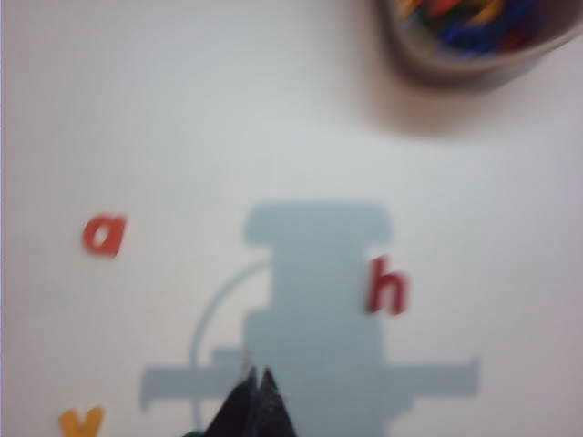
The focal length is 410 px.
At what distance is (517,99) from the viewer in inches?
10.69

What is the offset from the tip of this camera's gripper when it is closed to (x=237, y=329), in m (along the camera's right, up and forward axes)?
(-0.026, -0.029, 0.149)

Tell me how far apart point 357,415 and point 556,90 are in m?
0.242

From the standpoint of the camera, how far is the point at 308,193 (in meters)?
0.259

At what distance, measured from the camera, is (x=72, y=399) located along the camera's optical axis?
0.774ft

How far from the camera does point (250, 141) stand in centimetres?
26.2

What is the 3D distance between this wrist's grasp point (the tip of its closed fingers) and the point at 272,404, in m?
0.013

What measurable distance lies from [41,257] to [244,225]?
0.122 meters

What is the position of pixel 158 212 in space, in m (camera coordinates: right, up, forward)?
(-0.084, 0.003, 0.254)

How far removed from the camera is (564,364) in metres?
0.249

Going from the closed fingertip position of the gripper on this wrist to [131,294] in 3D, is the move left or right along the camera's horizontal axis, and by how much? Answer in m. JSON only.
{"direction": "left", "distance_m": 0.089}

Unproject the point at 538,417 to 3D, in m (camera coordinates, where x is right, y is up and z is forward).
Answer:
(0.142, -0.118, 0.244)

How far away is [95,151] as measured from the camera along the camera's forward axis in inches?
10.17

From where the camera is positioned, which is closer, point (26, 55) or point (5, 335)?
point (5, 335)

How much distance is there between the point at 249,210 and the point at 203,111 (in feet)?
0.231

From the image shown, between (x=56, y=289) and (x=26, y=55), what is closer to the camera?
(x=56, y=289)

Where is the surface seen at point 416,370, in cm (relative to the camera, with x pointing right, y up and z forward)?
(7.1, -9.0, 24.5)

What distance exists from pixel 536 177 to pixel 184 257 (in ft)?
0.744

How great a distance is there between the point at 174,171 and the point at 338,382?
0.161 meters

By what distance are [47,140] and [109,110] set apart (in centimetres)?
4.2

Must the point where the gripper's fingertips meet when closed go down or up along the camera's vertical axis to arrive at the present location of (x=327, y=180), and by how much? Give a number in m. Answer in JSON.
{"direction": "up", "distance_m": 0.060}

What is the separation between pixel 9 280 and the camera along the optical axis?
24.5 centimetres

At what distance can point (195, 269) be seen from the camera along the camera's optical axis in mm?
250

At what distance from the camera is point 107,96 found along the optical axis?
0.263m
